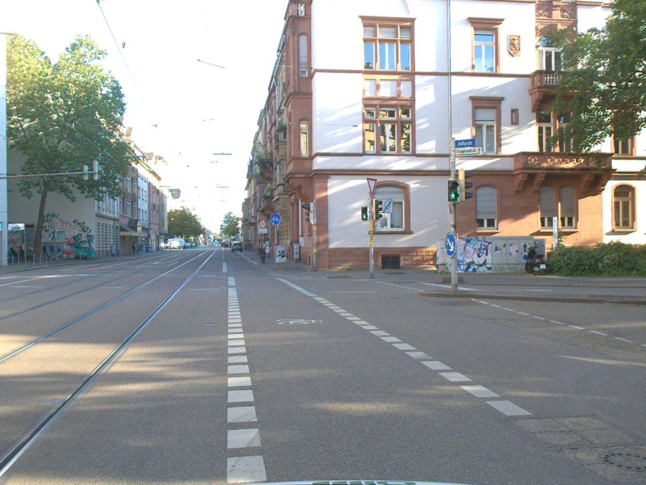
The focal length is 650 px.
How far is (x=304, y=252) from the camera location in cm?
3777

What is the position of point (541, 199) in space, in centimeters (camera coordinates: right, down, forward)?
(1167, -216, 3472)

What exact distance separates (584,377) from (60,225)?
64.8 m

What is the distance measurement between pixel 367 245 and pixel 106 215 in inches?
1861

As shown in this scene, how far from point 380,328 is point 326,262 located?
2165 cm

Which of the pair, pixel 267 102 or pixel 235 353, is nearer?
pixel 235 353

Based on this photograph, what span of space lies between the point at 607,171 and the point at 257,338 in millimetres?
29209

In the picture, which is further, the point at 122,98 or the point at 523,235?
the point at 122,98

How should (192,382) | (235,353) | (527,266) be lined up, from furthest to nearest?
(527,266), (235,353), (192,382)

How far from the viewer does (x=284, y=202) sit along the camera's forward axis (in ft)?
157

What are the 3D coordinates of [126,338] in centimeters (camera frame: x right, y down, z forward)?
(-322, 150, 1074)

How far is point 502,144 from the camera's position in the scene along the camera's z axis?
1350 inches

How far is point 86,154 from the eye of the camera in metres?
56.6

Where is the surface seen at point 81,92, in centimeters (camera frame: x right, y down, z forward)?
(-2109, -1247, 5720)

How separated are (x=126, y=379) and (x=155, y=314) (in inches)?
288

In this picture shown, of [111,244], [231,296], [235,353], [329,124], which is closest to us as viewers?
[235,353]

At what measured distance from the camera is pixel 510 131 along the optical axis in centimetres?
3431

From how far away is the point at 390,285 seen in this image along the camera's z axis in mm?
23043

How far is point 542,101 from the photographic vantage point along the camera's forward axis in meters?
34.7

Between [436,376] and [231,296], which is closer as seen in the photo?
[436,376]

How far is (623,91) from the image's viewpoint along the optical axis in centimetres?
2646

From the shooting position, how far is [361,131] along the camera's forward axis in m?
33.3

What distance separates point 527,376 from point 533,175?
28803mm
